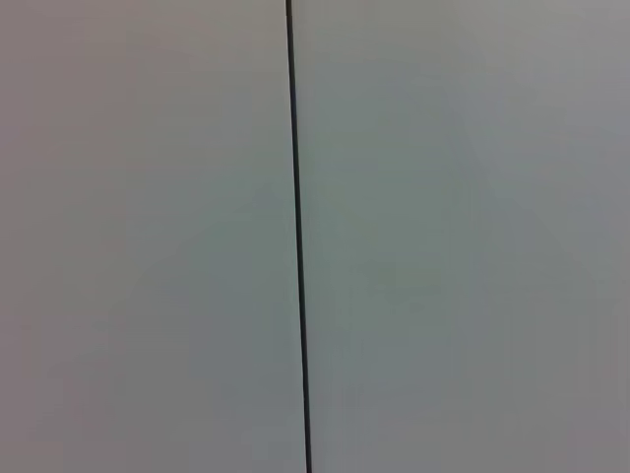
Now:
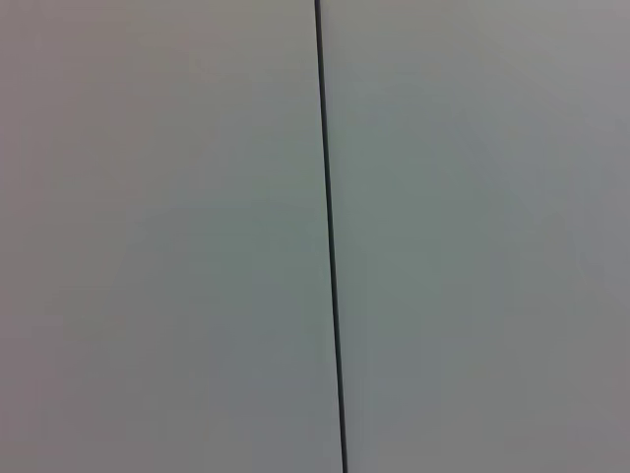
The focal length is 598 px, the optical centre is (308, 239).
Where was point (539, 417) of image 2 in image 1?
[511, 398]
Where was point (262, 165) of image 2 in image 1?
[225, 130]
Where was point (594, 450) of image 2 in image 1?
[567, 433]
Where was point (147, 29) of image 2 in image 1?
out of view
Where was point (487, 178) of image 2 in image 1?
[460, 150]
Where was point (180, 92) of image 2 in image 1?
[139, 51]
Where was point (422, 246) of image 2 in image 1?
[392, 219]
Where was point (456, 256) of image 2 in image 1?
[426, 230]
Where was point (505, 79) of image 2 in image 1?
[479, 47]
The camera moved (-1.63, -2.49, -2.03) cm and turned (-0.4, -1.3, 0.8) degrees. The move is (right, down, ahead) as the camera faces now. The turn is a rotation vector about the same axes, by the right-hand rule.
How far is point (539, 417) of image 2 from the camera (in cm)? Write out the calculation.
In image 1: (511, 398)
Lens distortion: small
Without the rotation = (511, 398) rotated by (0.4, 1.3, -0.8) degrees = (528, 392)
Shift in y = 392 − 417 = -25 px
Pixels from centre = 392 − 239 = 153 px
Depth = (focal length × move down − pixels from centre × move ahead) ÷ shift = (598 × (-2.49) − 153 × (-2.03)) ÷ (-25) = (-1489.02 − (-310.59)) ÷ (-25) = -1178.43 ÷ (-25) = 47.1 cm
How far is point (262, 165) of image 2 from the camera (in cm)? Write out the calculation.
In image 1: (225, 130)
Lens distortion: small
Without the rotation = (225, 130) rotated by (0.4, 1.3, -0.8) degrees = (237, 127)
Shift in y = 127 − 165 = -38 px
Pixels from centre = 127 − 239 = -112 px
Depth = (focal length × move down − pixels from centre × move ahead) ÷ shift = (598 × (-2.49) − (-112) × (-2.03)) ÷ (-38) = (-1489.02 − 227.36) ÷ (-38) = -1716.38 ÷ (-38) = 45.2 cm
